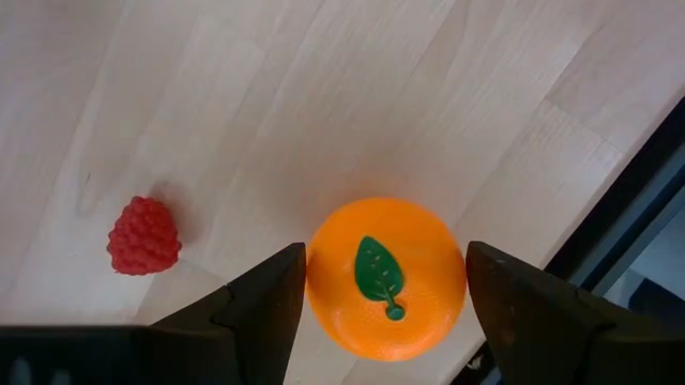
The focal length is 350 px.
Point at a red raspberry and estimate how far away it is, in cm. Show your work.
Position in the image: (143, 235)
Endpoints: (130, 200), (151, 273)
Span in pixels = sqrt((151 - 130)^2 + (273 - 200)^2) = 76 px
True span ≈ 2.6 cm
Depth = focal length * true span / span in pixels = 350 * 2.6 / 76 = 12.0 cm
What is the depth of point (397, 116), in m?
0.117
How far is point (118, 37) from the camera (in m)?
0.105
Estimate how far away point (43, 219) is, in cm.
11.7
